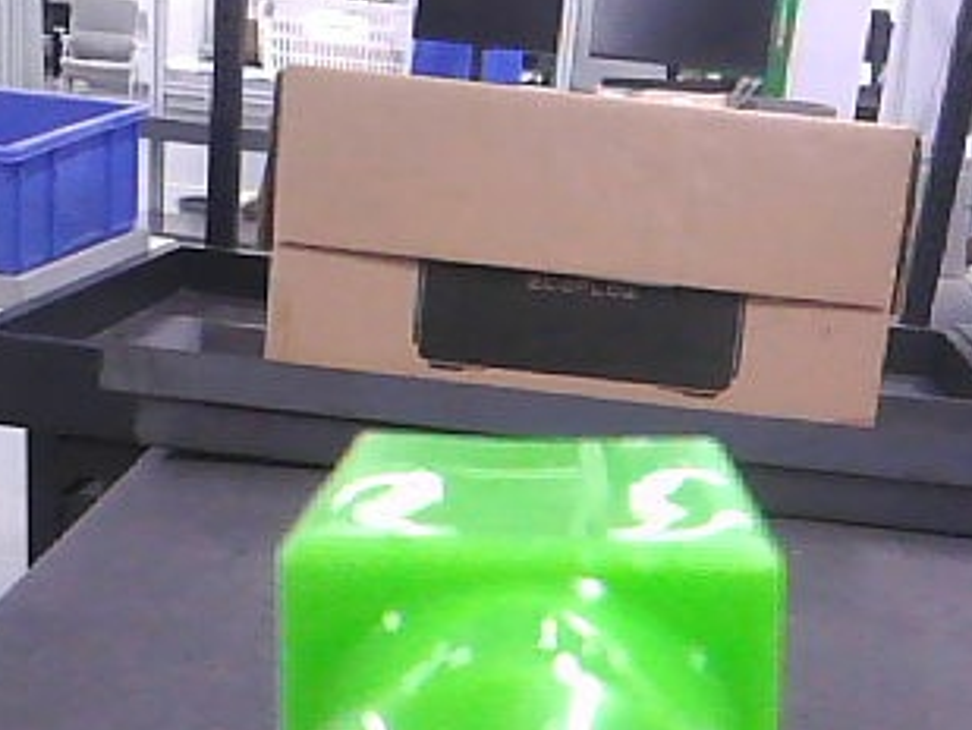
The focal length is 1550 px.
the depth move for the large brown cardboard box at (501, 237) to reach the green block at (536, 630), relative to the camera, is closer
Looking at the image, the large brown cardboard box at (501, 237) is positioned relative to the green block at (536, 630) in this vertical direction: up.
